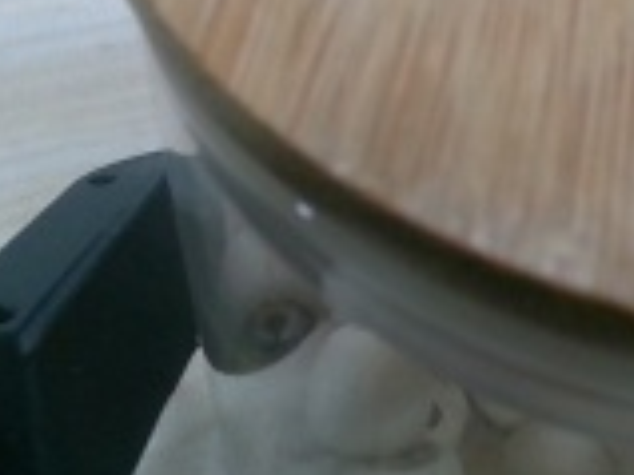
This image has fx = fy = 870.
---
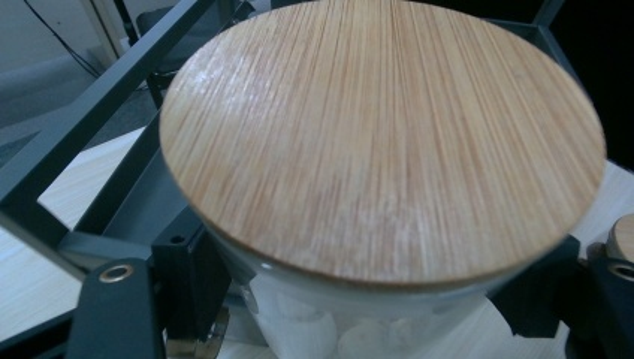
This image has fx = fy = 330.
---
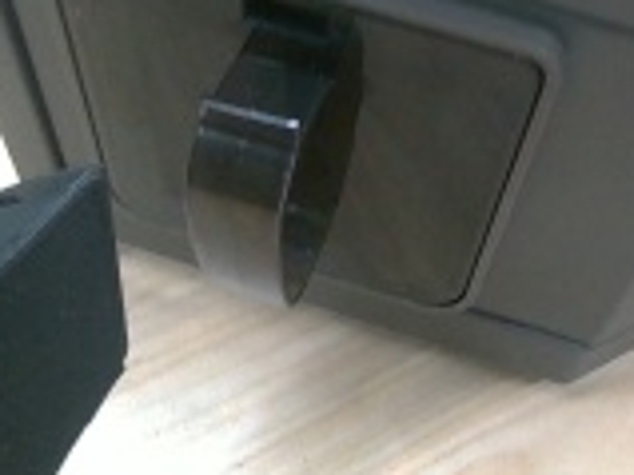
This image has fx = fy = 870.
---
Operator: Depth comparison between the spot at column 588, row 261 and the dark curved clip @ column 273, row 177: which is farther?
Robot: The spot at column 588, row 261.
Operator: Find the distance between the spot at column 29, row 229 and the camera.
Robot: About 8.1 cm.
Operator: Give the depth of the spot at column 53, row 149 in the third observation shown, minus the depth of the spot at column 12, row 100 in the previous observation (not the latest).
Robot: -115.1 cm.
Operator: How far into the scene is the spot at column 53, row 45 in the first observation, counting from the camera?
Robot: About 15.4 cm.
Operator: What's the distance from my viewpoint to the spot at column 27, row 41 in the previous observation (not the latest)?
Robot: About 124.3 cm.
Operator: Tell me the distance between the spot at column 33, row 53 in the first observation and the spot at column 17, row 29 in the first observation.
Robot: About 0.7 cm.
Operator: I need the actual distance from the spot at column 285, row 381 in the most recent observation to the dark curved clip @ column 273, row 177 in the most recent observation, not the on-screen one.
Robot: About 9.2 cm.
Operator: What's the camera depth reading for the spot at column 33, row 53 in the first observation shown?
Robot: About 15.2 cm.
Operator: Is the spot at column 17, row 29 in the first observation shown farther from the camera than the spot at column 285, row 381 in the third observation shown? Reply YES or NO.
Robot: NO.
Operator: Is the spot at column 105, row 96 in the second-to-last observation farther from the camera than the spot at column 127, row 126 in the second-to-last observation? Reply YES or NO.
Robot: NO.
